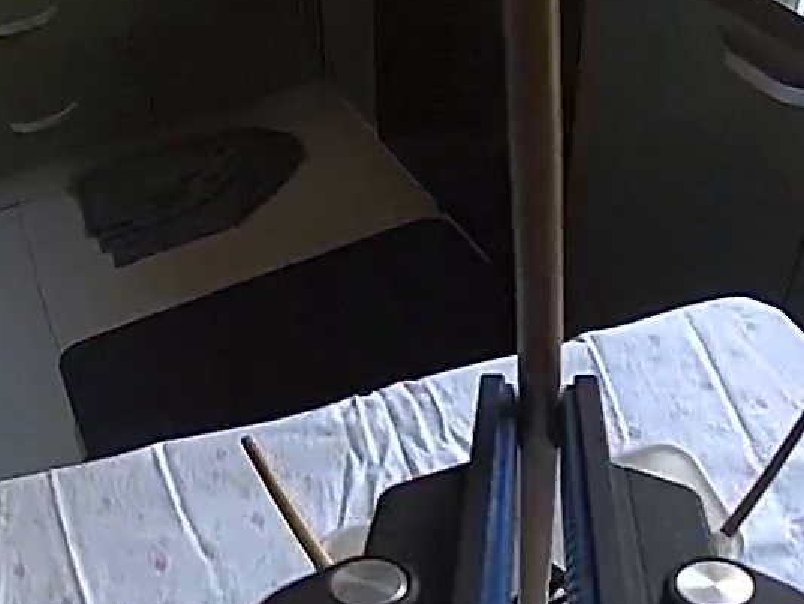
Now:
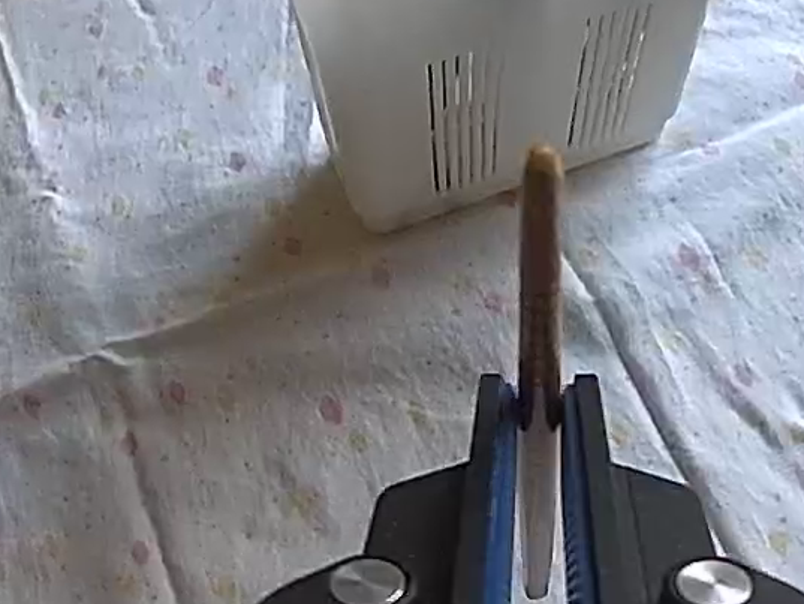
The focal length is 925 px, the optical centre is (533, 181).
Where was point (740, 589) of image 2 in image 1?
on the gripper
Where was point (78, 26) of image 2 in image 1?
[144, 556]
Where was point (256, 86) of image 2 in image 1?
out of view
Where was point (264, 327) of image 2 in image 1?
out of view
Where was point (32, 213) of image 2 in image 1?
out of view
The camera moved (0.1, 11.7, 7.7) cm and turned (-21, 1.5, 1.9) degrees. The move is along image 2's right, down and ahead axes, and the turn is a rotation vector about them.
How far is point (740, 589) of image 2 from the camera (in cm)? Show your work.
In image 1: it moves with the camera, so can't triangulate
Depth by eye ≈ 7.9 cm
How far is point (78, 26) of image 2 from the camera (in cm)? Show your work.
In image 1: (144, 556)
Lens distortion: too large to triangulate
Depth by eye ≈ 41.0 cm
